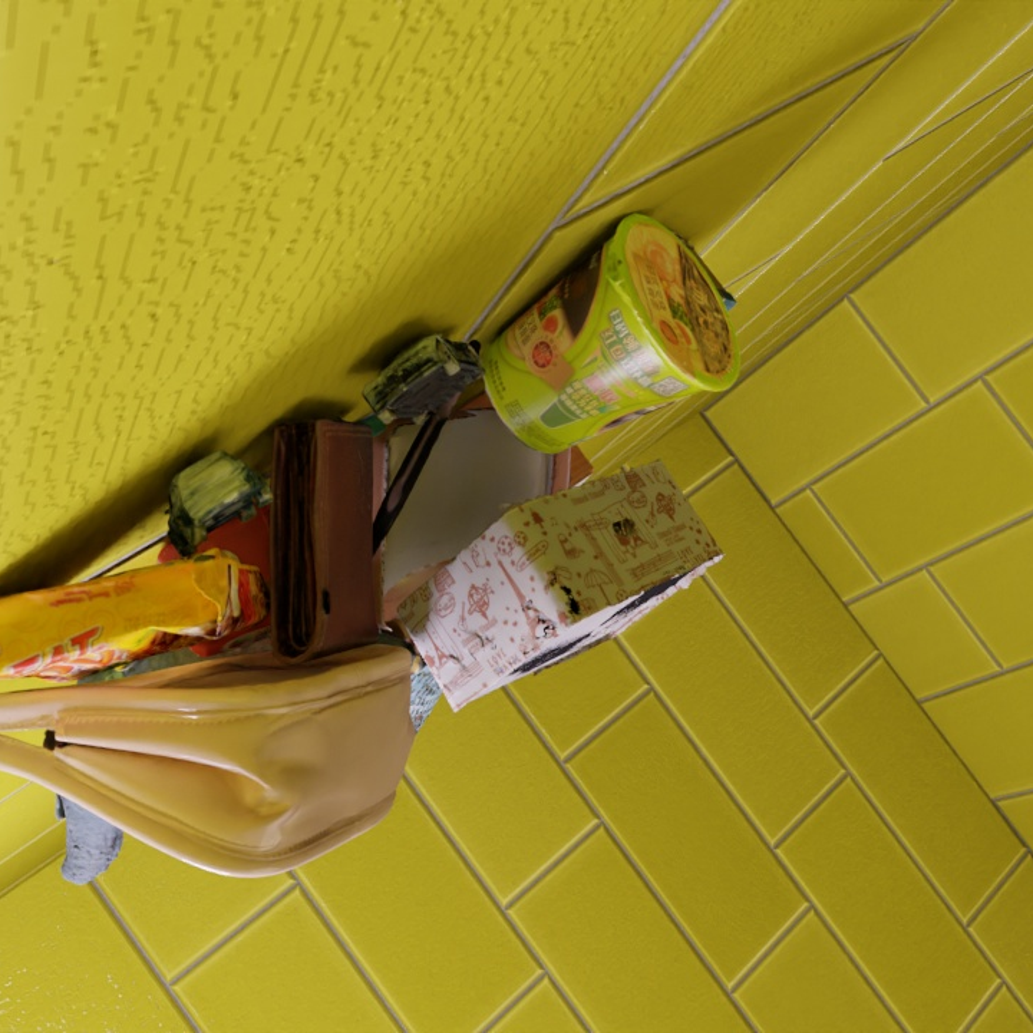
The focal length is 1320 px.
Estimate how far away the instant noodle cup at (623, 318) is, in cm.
77.2
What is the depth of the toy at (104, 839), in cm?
85.9
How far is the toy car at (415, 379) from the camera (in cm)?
67.3
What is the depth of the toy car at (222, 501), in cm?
61.0
